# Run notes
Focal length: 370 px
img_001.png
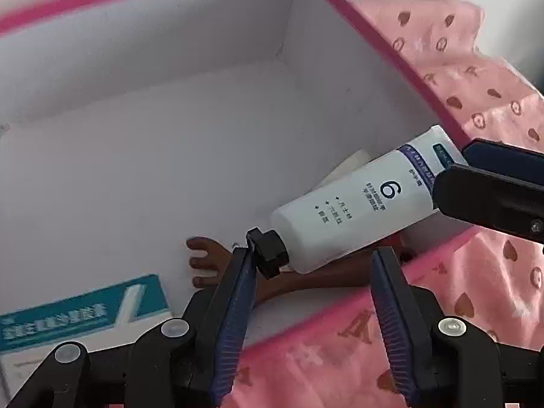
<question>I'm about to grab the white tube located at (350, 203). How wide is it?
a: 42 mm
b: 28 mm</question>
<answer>b: 28 mm</answer>
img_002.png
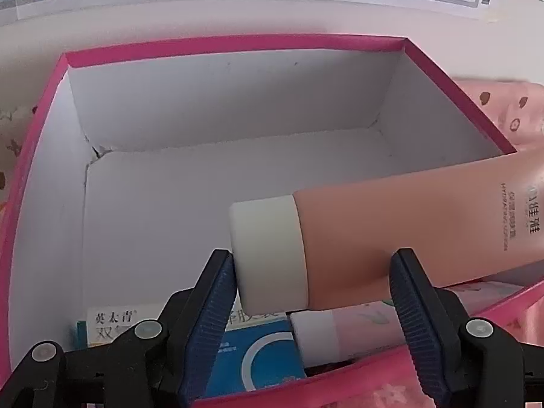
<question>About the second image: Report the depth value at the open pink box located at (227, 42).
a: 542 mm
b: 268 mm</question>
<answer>b: 268 mm</answer>
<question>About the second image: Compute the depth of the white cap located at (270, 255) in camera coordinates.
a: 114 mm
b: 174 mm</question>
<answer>a: 114 mm</answer>
